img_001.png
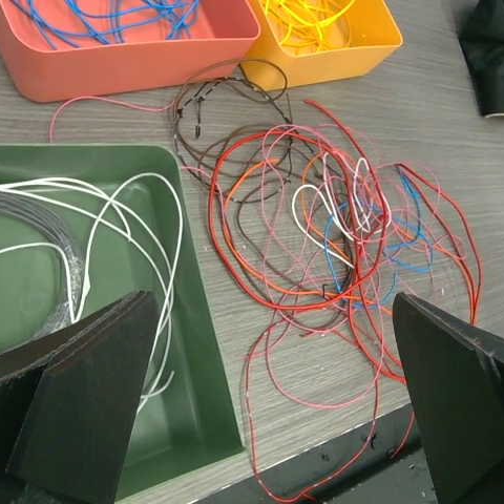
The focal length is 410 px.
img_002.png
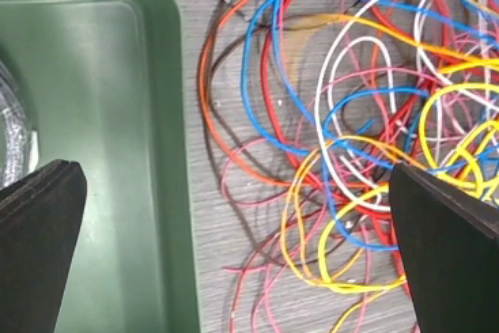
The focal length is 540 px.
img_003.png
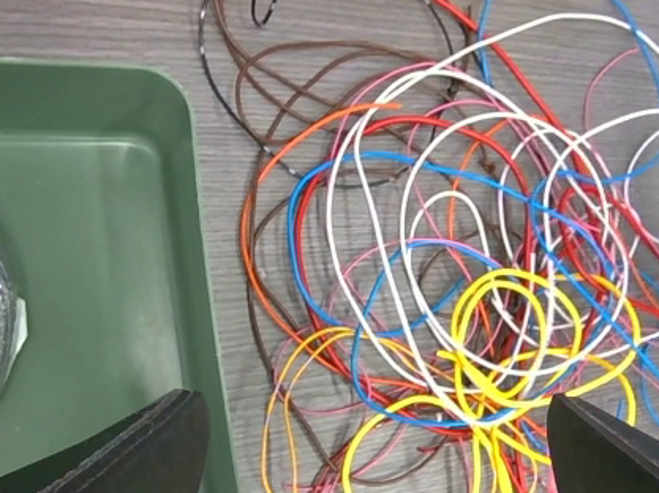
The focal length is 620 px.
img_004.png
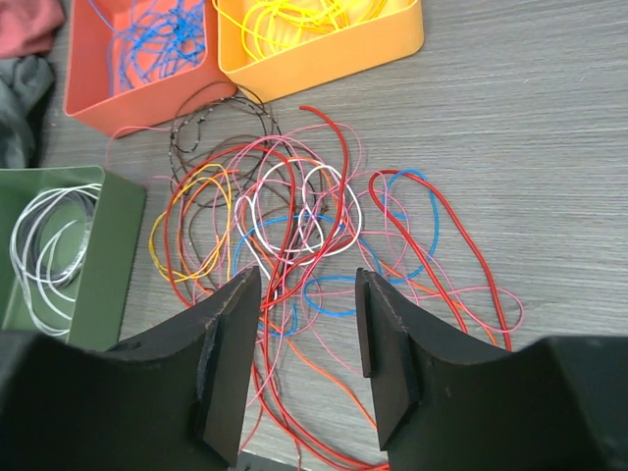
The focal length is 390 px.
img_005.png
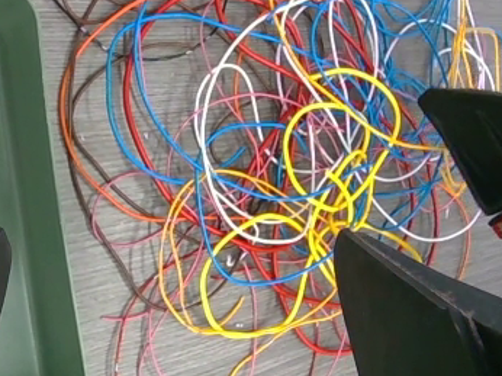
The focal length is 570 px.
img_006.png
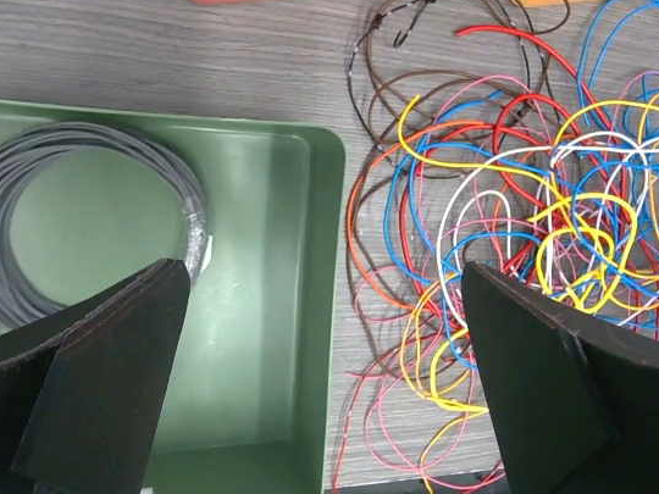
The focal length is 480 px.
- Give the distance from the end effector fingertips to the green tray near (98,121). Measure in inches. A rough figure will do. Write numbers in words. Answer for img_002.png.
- Five inches.
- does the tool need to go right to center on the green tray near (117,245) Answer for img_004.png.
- No.
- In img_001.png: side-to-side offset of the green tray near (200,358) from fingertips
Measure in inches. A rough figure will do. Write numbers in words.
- Left by two inches.
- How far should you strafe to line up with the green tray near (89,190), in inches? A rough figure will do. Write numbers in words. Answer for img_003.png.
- Left by four inches.
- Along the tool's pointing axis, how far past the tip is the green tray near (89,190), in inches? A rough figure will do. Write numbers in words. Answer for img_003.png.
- Four inches.
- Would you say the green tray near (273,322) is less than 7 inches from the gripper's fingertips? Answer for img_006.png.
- Yes.
